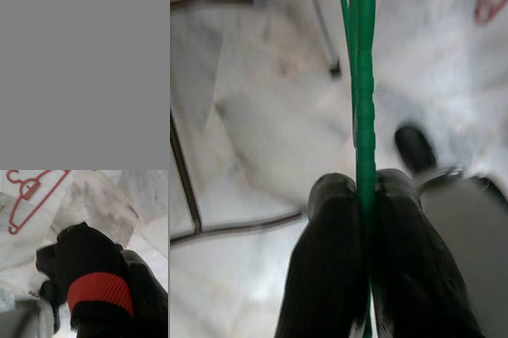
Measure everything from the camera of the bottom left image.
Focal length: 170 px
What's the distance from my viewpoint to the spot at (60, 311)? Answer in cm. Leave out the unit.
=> 64
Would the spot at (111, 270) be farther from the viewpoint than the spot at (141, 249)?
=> nope
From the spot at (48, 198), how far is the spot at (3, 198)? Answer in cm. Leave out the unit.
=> 17
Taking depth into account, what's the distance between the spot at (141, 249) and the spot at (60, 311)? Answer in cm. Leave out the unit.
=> 40
